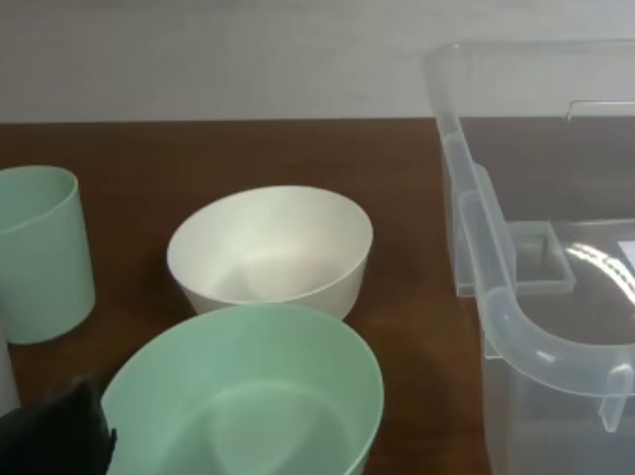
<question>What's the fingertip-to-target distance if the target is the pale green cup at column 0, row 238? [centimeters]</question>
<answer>Around 28.7 centimetres</answer>
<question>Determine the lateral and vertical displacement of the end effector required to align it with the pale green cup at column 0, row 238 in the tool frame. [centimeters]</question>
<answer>Left: 20.1 centimetres, down: 8.0 centimetres</answer>
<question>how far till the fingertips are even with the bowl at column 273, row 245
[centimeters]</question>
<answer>Around 27.7 centimetres</answer>
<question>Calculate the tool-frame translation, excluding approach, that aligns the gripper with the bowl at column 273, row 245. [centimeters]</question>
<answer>Left: 8.6 centimetres, down: 13.7 centimetres</answer>
